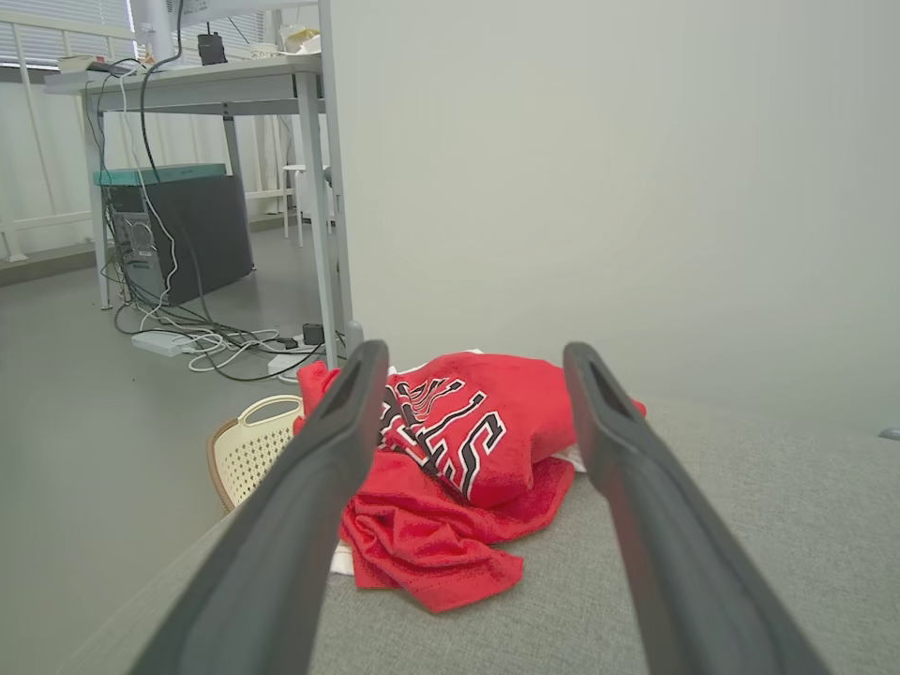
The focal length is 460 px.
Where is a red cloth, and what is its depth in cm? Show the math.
Pixel: (463, 490)
Opposite edges: (422, 603), (504, 355)
Size in the image = √((504 − 422)² + (603 − 355)²) = 261 px
Actual size ≈ 17.0 cm
Distance = focal length × actual size ÷ size in the image = 460 × 17.0 ÷ 261 = 30.0 cm
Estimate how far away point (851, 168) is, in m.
0.571
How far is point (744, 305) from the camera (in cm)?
67.6
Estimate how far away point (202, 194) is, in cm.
175.3
